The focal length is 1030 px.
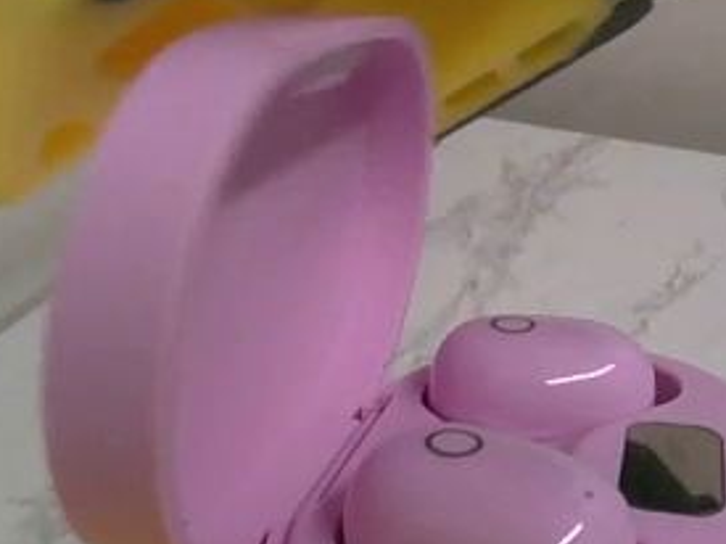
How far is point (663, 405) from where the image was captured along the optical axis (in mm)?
91

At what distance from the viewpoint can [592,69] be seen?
0.764 m

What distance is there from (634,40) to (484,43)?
0.649 m

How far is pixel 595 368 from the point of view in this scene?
90 mm

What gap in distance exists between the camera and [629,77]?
75.0 centimetres

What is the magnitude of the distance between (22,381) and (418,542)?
55.7cm

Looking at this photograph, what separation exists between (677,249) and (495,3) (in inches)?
19.31

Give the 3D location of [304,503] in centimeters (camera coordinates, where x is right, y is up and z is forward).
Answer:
(-0.4, -1.8, 8.0)

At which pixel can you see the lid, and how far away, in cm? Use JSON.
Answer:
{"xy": [225, 289], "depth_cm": 8.6}

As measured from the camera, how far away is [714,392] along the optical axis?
0.305ft

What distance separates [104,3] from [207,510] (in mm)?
35

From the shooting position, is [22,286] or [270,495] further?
[22,286]

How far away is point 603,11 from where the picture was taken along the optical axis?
0.126 metres

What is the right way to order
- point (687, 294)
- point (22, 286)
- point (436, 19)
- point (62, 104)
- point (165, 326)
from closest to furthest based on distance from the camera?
point (165, 326) < point (62, 104) < point (436, 19) < point (687, 294) < point (22, 286)

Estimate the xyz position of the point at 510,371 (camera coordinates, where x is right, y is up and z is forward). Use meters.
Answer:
(0.013, -0.009, 0.090)

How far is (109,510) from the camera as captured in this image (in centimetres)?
6.3

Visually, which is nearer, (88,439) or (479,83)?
(88,439)

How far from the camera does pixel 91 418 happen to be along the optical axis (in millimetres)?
59
